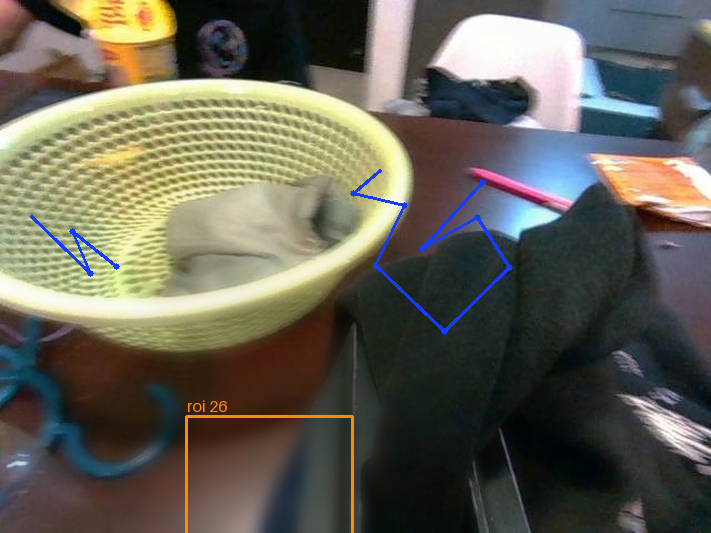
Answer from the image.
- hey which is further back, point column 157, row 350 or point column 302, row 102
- Point column 302, row 102
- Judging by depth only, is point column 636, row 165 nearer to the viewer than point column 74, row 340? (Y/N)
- N
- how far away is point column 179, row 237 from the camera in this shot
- 40 centimeters
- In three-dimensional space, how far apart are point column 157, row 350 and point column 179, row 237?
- 12 centimeters
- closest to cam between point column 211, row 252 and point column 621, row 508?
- Point column 621, row 508
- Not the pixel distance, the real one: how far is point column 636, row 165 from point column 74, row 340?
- 64 centimeters
